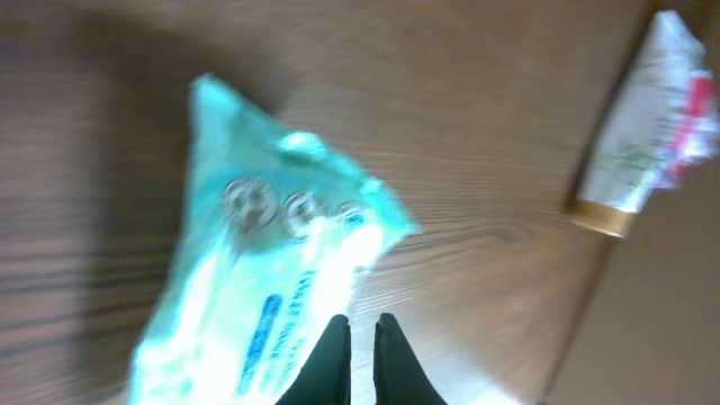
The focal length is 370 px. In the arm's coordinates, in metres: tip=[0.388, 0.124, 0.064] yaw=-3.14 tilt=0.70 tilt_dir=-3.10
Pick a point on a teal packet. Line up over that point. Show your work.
Teal packet: at (294, 219)
Spot straight below the gripper: (239, 232)
Offset right in the picture ≈ 0.001 m
Offset up in the picture ≈ 0.021 m
Picture right, in the arm's axes = (cos(yaw), sin(yaw)) = (cos(-3.14), sin(-3.14)) = (-1.000, -0.002)
Picture up, in the arm's axes = (-sin(yaw), cos(yaw)) = (0.002, -1.000)
Move = offset right × picture right + offset up × picture up = 0.001 × (-1.000, -0.002) + 0.021 × (0.002, -1.000) = (-0.001, -0.021) m
Target = tip + move = (0.388, 0.124) + (-0.001, -0.021) = (0.387, 0.103) m
Distance to move = √((-0.001)² + (-0.021)²) = 0.021 m
Already lined up (within 0.02 m)? 0.021 ≥ 0.02, so no
